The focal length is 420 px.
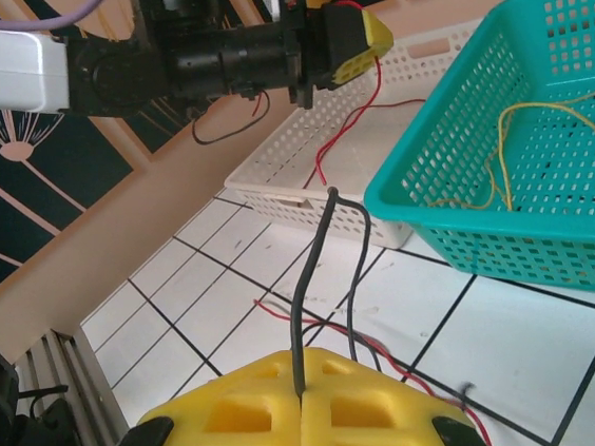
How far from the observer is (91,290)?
718 millimetres

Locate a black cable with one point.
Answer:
(308, 278)

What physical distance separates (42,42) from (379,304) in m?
0.337

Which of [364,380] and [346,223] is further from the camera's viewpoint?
[346,223]

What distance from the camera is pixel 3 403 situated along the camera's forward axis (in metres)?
0.366

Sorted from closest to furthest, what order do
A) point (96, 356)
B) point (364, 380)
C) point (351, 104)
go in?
point (364, 380)
point (96, 356)
point (351, 104)

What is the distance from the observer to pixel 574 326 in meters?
0.279

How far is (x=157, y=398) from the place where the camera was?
43.2cm

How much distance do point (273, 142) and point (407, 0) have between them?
0.336 metres

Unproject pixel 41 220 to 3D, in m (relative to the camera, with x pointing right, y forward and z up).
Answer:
(-0.410, 0.658, 0.004)

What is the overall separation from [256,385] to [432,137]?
0.333 m

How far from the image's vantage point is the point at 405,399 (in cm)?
6.8

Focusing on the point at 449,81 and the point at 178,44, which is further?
the point at 449,81

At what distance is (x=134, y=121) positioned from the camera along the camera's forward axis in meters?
0.721

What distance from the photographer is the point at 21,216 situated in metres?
0.640

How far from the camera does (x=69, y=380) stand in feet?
1.795

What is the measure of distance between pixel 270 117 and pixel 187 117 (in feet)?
0.605

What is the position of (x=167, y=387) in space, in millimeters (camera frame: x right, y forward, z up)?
(-138, 440, -175)
